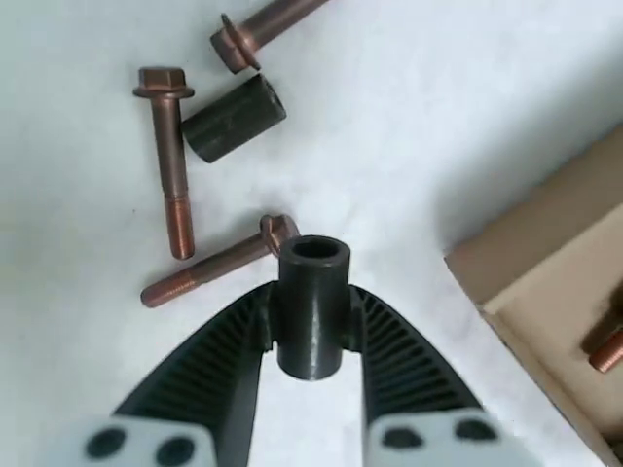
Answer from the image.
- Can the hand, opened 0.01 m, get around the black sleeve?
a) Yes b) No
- b
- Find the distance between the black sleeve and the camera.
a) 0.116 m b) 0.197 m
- a
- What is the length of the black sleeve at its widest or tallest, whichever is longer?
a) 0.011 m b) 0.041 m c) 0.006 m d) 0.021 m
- b
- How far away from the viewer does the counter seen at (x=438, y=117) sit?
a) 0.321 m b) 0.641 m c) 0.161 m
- c
